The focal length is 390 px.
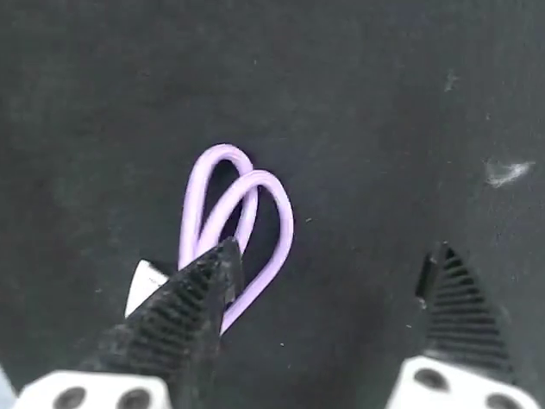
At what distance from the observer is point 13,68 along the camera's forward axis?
0.426 ft

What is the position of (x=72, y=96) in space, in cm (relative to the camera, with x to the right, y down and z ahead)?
(-7.1, -3.9, 13.7)

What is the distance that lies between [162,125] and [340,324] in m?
0.122

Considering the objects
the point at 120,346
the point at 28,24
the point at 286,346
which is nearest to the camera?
the point at 120,346

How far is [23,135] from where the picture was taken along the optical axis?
136mm

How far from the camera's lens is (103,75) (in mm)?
138

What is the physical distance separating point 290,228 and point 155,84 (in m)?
0.078

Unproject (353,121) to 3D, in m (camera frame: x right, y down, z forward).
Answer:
(0.036, -0.037, 0.172)

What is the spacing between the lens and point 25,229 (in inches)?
5.54

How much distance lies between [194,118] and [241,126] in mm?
19

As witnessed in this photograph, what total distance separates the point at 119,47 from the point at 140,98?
19 mm

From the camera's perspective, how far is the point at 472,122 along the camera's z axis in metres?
0.194

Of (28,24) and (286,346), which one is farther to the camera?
(286,346)

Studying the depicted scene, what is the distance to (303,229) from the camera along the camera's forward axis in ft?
0.571

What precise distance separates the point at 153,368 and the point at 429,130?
0.520ft

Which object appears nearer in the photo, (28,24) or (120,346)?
(120,346)

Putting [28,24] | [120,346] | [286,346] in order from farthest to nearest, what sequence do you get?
1. [286,346]
2. [28,24]
3. [120,346]

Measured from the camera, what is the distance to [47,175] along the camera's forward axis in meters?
0.140

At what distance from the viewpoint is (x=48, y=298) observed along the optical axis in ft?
0.481

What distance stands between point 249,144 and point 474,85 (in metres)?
0.117

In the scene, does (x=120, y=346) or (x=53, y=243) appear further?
(x=53, y=243)

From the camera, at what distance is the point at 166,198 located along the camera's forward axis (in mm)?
154

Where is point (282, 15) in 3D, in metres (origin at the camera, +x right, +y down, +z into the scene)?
(0.004, -0.075, 0.154)
